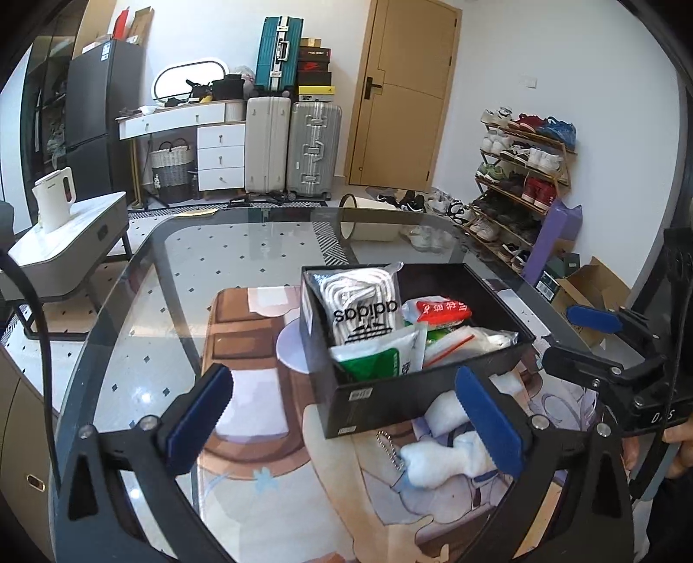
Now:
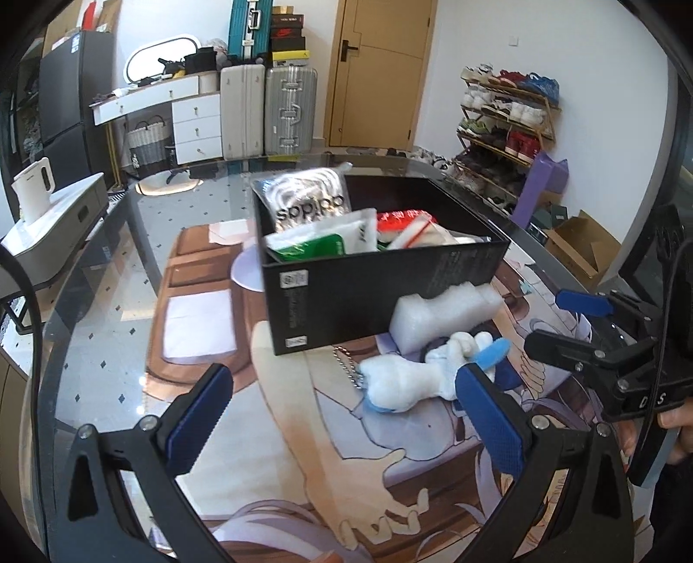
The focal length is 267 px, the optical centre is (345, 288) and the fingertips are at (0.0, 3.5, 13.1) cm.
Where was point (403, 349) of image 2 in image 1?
[435, 433]
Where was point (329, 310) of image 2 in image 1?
[381, 409]
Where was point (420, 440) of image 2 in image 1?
[445, 507]
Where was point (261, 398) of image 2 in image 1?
[315, 476]
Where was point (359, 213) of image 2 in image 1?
[413, 327]
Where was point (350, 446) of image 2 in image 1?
[389, 514]
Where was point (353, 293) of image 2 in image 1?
[404, 397]
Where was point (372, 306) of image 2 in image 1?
[415, 402]
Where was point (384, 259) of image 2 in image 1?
[433, 373]
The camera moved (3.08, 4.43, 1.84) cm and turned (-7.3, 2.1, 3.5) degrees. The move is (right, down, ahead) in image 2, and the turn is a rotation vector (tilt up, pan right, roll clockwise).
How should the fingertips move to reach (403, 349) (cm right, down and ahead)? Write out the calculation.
In image 1: (435, 433)
Lens distortion: too large to triangulate
Depth by eye ≈ 17.3 cm
Right of the camera ≈ 3.9 cm
Down from the camera ≈ 4.1 cm
From the fingertips = (right, down, depth) − fingertips = (3.9, 4.1, 17.3) − (0.0, 3.5, 13.1) = (3.9, 0.6, 4.2) cm
Is that point where the fingertips would close? no
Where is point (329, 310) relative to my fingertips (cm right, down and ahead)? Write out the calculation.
In image 1: (381, 409)
Lens distortion: too large to triangulate
Depth by eye ≈ 15.1 cm
Right of the camera = (x − centre x) × depth / focal length = (329 − 345) × 15.1 / 267 = -0.9 cm
Down from the camera = (y − centre y) × depth / focal length = (310 − 288) × 15.1 / 267 = 1.2 cm
From the fingertips = (right, down, depth) − fingertips = (-0.9, 1.2, 15.1) − (0.0, 3.5, 13.1) = (-0.9, -2.3, 2.0) cm
Is that point where the fingertips would close? no
